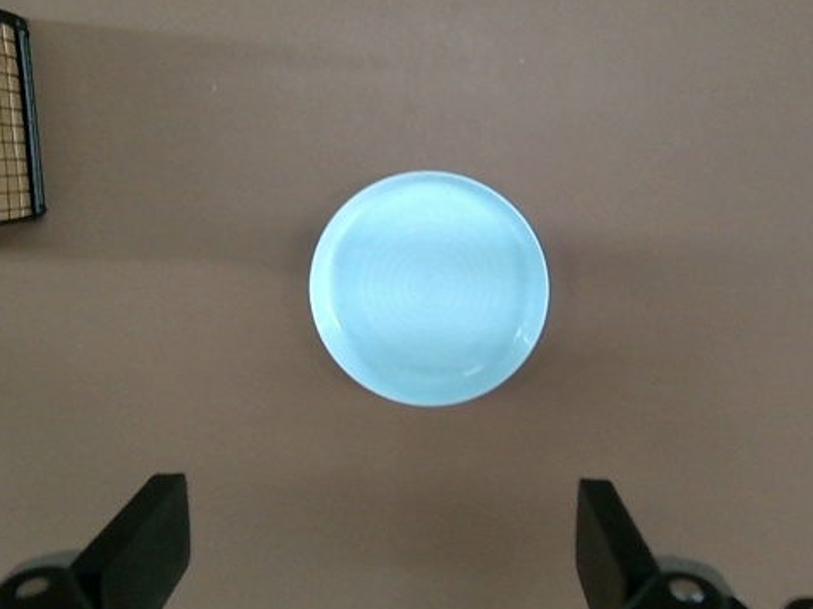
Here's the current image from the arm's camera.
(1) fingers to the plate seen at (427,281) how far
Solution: 14.4 inches
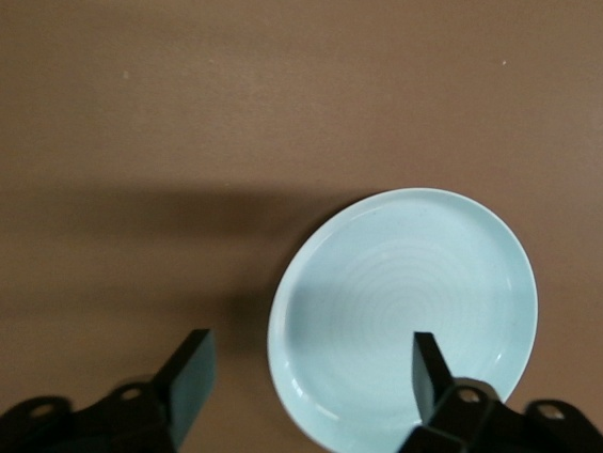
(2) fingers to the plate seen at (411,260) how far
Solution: 5.0 inches
